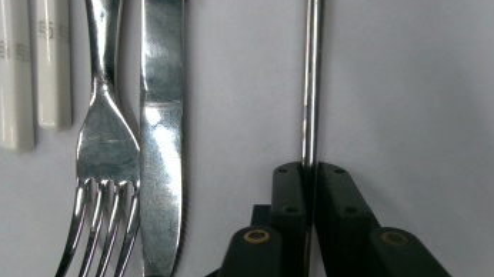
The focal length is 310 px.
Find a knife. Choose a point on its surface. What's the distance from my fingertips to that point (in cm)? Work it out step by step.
Where the fingertips would meet: at (301, 182), depth: about 11.2 cm
Knife: at (162, 136), depth: about 10.2 cm
Ahead = object depth - fingertip depth = 10.2 - 11.2 = -1.0 cm
Right of the fingertips: about -4.6 cm
Down from the fingertips: about -1.6 cm
Total distance = sqrt(ahead^2 + right^2 + down^2) = sqrt((-1.0)^2 + (-4.6)^2 + (-1.6)^2) = 5.0 cm
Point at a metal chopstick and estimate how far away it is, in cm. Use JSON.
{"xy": [310, 79], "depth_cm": 10.1}
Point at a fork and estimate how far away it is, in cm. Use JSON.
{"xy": [106, 157], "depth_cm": 10.2}
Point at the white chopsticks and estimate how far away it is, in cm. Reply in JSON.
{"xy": [27, 72], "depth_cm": 10.0}
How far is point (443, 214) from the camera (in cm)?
10.7
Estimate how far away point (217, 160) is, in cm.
10.6
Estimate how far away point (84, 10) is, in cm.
9.9
